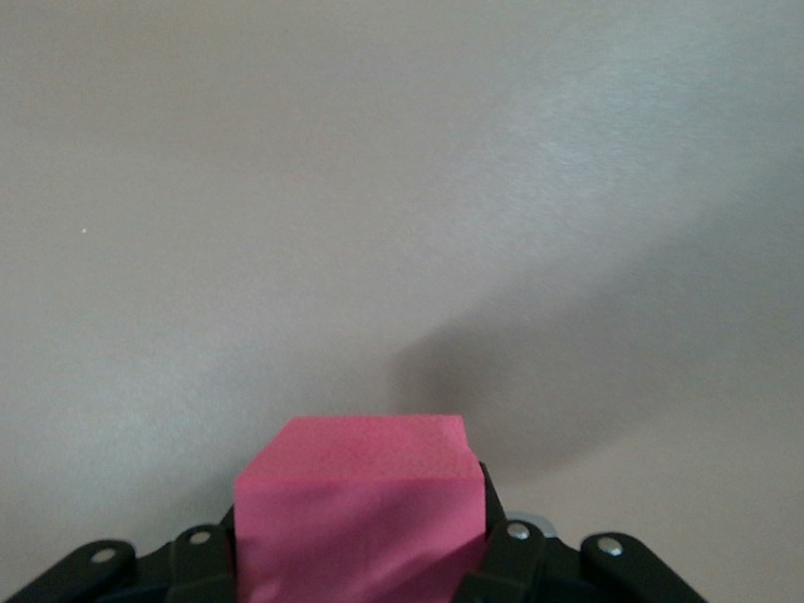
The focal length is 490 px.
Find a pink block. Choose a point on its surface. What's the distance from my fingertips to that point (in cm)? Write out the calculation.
Where the fingertips would meet: pixel (372, 480), depth ~ 16.4 cm
Pink block: pixel (361, 509), depth ~ 12.4 cm
Forward = object depth - fingertip depth = 12.4 - 16.4 = -4.0 cm
Right of the fingertips ~ 0.0 cm
Down from the fingertips ~ -0.7 cm
Straight-line distance = sqrt(forward**2 + right**2 + down**2) = sqrt((-4.0)**2 + 0.0**2 + (-0.7)**2) = 4.1 cm
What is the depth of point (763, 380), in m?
0.214
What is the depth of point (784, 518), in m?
0.216
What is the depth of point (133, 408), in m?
0.241
